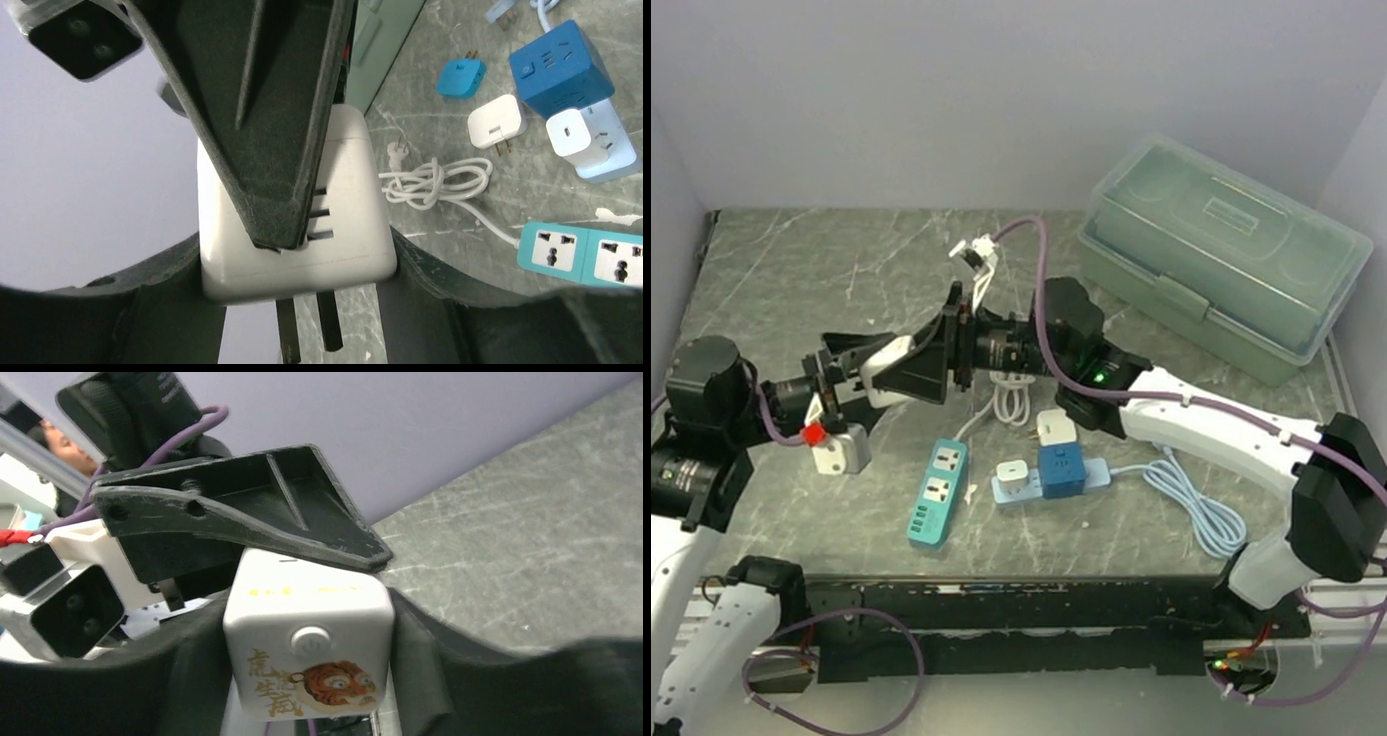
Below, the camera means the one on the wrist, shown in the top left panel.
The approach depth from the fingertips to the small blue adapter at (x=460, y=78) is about 34.0 centimeters.
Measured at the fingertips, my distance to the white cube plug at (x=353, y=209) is 5.4 centimeters.
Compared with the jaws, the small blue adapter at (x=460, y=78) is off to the right.
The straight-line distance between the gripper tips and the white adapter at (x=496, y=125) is 35.3 centimeters.
